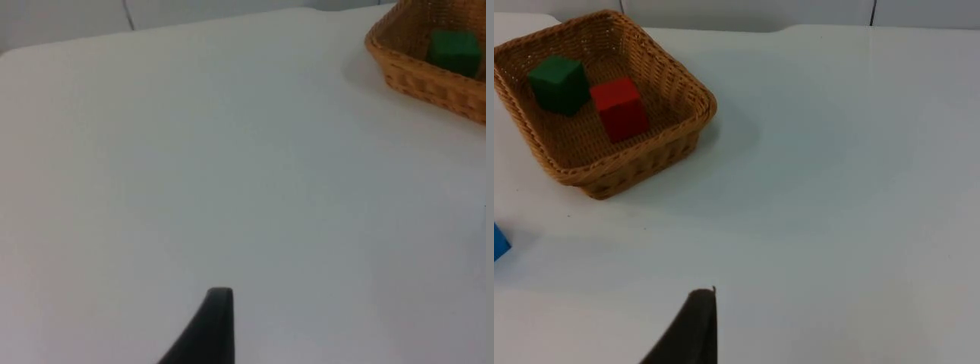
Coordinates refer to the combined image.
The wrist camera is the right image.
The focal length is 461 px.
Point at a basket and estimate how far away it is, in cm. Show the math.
Location: (637, 163)
Opposite edges: (524, 138), (672, 57)
Size in pixels = sqrt((672 - 524)^2 + (138 - 57)^2) = 169 px
Actual size ≈ 19.7 cm
Depth = focal length * actual size / size in pixels = 461 * 19.7 / 169 = 53.7 cm
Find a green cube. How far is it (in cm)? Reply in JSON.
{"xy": [558, 83], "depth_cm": 55.2}
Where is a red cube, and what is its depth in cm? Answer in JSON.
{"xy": [619, 108], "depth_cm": 52.3}
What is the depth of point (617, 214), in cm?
49.9
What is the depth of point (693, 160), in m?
0.546
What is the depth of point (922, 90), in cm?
60.9
